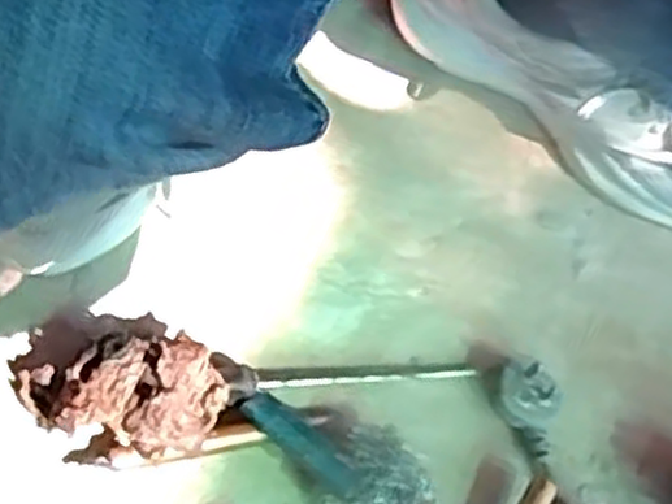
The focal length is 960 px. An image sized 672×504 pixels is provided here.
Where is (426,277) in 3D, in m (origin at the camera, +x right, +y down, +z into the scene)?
(0.052, 0.016, 0.671)

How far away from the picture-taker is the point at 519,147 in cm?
72.5

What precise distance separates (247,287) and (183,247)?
50mm

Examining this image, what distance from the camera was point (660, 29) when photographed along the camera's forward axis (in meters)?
0.614

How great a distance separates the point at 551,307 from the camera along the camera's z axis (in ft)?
2.222

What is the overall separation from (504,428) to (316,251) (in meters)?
0.160

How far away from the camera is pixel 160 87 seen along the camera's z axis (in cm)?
24.6

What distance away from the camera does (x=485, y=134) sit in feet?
2.385

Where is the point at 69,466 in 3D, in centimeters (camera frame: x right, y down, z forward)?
(-15.8, 12.9, 55.6)

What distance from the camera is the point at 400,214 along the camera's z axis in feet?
2.266

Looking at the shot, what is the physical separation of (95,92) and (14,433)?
0.384m

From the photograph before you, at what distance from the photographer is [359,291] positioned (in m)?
0.654

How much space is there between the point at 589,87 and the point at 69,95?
1.586 feet

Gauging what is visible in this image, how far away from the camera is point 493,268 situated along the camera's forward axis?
0.684m

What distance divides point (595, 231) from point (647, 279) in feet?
0.140

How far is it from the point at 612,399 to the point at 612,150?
0.523ft

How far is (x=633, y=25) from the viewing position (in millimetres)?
620

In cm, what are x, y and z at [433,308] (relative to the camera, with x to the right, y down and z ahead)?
(5.6, 3.6, 66.3)
